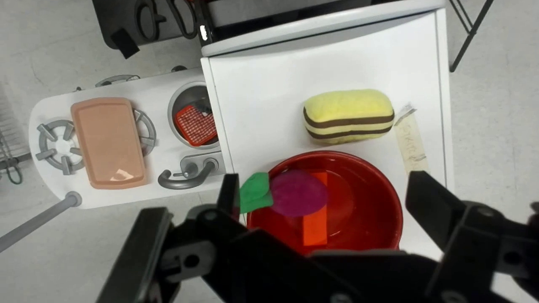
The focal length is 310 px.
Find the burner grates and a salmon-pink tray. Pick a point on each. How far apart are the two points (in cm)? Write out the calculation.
Burner grates: pixel (66, 164), depth ≈ 77.0 cm
Salmon-pink tray: pixel (108, 142), depth ≈ 74.1 cm
Difference across the image ≈ 13.1 cm
Depth difference = 77.0 - 74.1 = 2.9 cm
Distance = √(difference across the image² + depth difference²) = √(13.1² + 2.9²) = 13.4 cm
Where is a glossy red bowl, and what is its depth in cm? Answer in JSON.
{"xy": [372, 203], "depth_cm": 33.5}
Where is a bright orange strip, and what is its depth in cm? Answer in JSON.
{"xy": [315, 231], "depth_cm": 35.3}
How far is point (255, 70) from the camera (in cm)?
33.4
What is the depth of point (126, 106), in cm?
71.5
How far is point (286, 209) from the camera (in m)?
0.301
